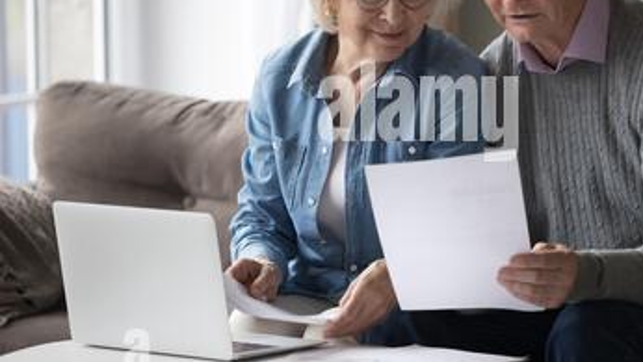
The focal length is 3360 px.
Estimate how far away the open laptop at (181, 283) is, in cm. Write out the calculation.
Edges: (68, 319), (319, 341)
Physical size ≈ 33.6 cm
Apparent size = √((319 − 68)² + (341 − 319)²) = 252 px
Distance from the camera = focal length × physical size ÷ apparent size = 3360 × 33.6 ÷ 252 = 448.0 cm
